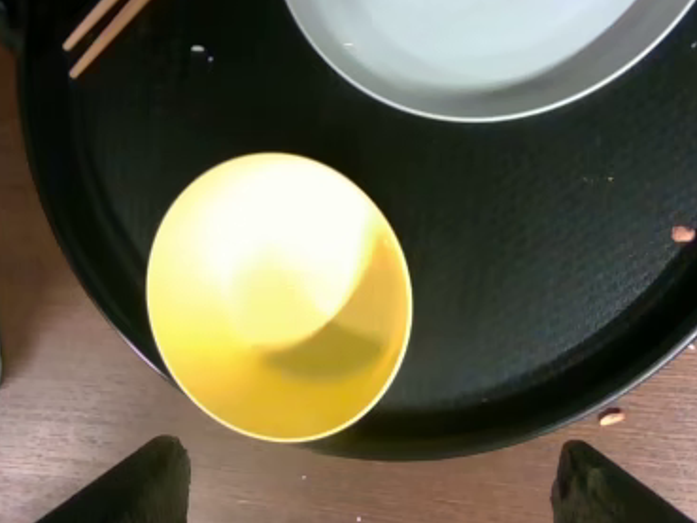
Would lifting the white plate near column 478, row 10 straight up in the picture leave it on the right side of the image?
yes
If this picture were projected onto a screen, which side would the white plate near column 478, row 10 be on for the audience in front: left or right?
right
